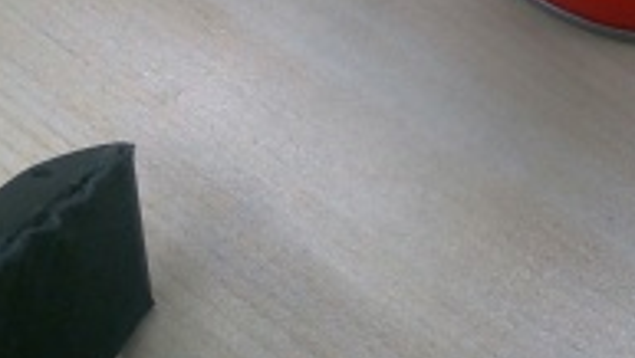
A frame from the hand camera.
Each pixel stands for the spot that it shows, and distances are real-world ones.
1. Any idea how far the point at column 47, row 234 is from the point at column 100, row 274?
~0.011 m
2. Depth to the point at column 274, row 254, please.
~0.103 m
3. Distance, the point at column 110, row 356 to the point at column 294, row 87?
~0.049 m
